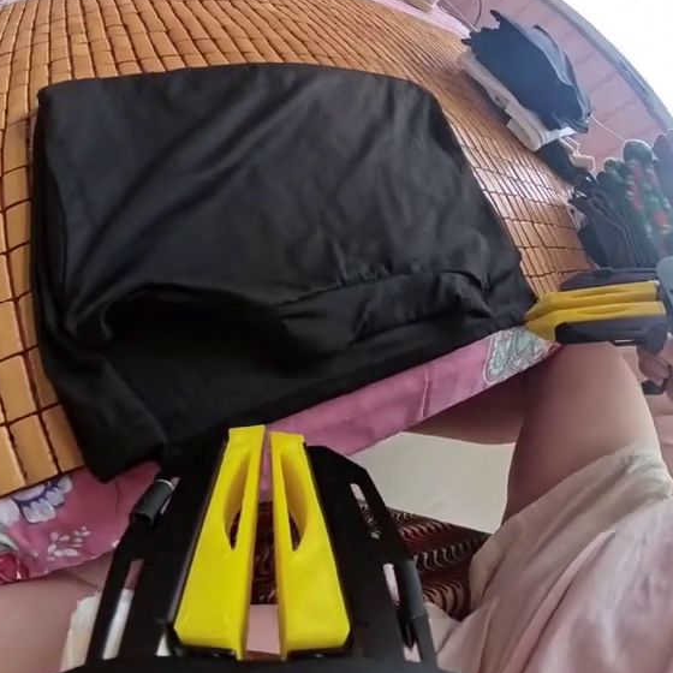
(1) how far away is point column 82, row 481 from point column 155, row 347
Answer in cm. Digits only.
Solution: 10.4
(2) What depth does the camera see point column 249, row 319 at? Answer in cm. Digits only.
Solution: 23.6
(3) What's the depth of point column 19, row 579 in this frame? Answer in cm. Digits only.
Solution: 13.4
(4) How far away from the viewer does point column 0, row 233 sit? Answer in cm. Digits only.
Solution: 18.2
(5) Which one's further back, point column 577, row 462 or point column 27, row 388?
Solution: point column 577, row 462
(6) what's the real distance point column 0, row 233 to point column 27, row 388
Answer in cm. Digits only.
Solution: 13.8
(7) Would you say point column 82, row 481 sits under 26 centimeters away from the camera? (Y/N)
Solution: Y
